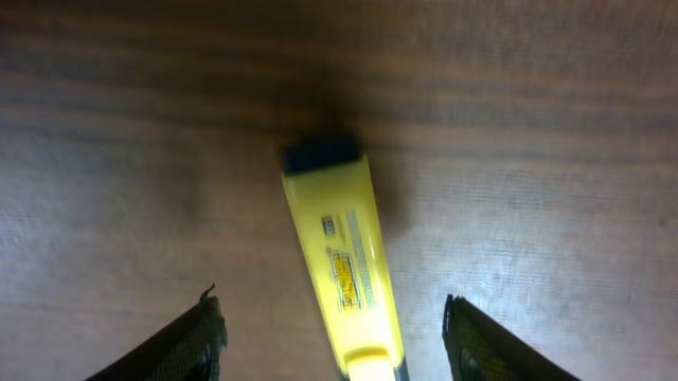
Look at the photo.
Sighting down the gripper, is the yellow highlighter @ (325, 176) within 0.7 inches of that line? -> Nope
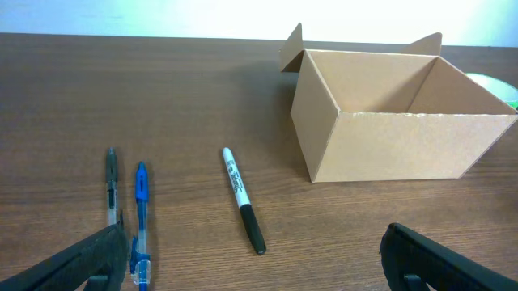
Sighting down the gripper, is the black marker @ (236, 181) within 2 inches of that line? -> Nope
